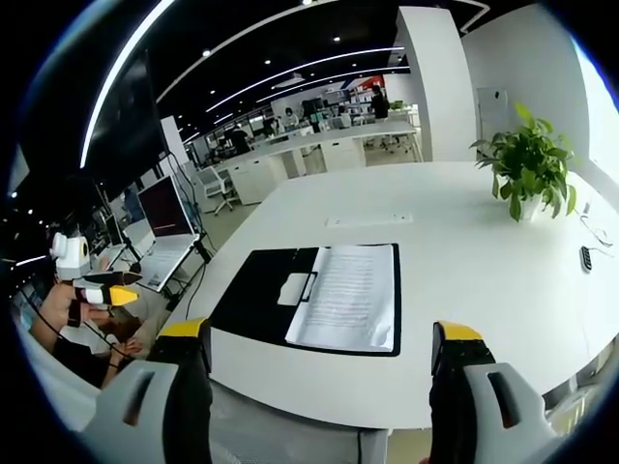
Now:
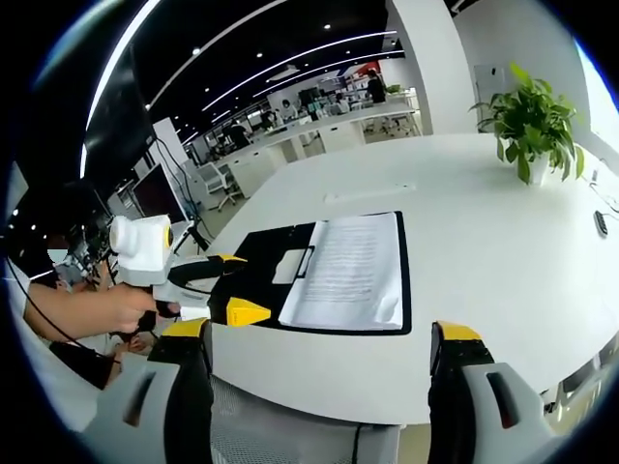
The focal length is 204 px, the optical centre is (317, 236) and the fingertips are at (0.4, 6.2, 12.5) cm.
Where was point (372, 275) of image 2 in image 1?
[369, 303]
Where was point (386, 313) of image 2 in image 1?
[380, 338]
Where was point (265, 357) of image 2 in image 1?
[272, 369]
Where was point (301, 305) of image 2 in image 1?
[305, 327]
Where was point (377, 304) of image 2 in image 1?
[372, 330]
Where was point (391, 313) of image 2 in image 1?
[384, 338]
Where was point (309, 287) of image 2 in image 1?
[312, 311]
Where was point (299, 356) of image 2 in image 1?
[304, 370]
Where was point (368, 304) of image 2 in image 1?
[365, 330]
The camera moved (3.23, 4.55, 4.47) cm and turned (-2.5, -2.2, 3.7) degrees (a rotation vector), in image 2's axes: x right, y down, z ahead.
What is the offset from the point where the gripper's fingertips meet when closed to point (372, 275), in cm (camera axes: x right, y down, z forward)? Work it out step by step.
Match in image 1: (369, 303)
Lens distortion: too large to triangulate
Estimated depth ~ 35.8 cm
Right of the camera ~ 10.0 cm
Down from the camera ~ 7.0 cm
From the fingertips = (right, down, depth) - fingertips = (10.0, 7.0, 35.8) - (0.4, 6.2, 12.5) = (9.6, 0.8, 23.3) cm
Between the fingers? no
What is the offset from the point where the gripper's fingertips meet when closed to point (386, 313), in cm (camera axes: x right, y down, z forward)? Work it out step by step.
Match in image 1: (380, 338)
Lens distortion: too large to triangulate
Estimated depth ~ 28.5 cm
Right of the camera ~ 10.6 cm
Down from the camera ~ 11.9 cm
From the fingertips = (right, down, depth) - fingertips = (10.6, 11.9, 28.5) - (0.4, 6.2, 12.5) = (10.2, 5.7, 16.0) cm
Between the fingers? no
